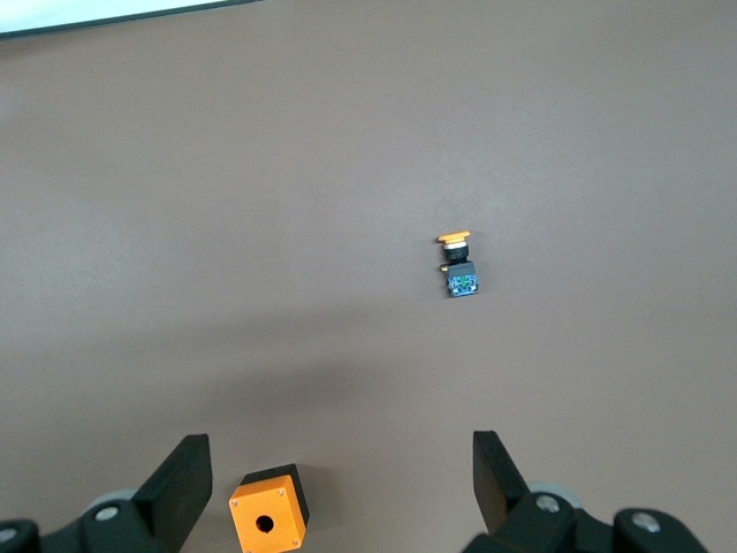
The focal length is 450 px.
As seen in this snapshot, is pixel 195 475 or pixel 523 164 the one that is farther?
pixel 523 164

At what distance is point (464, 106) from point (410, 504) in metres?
0.52

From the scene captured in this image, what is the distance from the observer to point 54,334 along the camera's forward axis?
1.952 feet

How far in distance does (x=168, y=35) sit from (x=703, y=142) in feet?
2.25

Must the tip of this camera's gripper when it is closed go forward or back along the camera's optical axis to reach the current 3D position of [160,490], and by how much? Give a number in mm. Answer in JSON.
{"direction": "back", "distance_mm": 48}

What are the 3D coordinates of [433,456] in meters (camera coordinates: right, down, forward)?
(0.082, 0.235, 0.585)

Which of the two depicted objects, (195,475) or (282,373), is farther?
(282,373)

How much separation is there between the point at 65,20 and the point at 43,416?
1.715 feet

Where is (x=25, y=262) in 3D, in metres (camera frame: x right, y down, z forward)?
(-0.462, -0.022, 0.591)

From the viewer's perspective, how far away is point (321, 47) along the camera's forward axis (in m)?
0.56

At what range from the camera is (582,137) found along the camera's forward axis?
21.74 inches

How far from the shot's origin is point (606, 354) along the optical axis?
1.861 ft

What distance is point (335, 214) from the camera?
1.874ft

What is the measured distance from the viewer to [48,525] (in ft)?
2.00

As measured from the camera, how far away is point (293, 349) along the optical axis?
1.916ft

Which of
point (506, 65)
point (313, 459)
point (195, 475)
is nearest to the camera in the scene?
point (195, 475)

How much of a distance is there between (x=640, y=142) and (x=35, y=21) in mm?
779

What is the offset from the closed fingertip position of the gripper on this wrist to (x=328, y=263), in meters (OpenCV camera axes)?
(-0.044, -0.079, 0.412)

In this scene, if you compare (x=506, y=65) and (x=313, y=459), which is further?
(x=313, y=459)

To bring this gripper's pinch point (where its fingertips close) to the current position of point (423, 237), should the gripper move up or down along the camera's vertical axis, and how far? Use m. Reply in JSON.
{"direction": "up", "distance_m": 0.111}

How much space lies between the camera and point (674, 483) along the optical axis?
0.57 metres

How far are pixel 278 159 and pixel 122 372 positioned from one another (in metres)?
0.35

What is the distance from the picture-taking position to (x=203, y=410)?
594mm

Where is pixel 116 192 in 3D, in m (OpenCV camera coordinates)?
(-0.334, -0.112, 0.581)

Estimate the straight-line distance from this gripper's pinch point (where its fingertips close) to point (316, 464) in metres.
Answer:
0.47

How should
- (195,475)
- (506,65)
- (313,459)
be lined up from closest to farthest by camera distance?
(195,475) → (506,65) → (313,459)

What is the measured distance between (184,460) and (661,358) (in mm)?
610
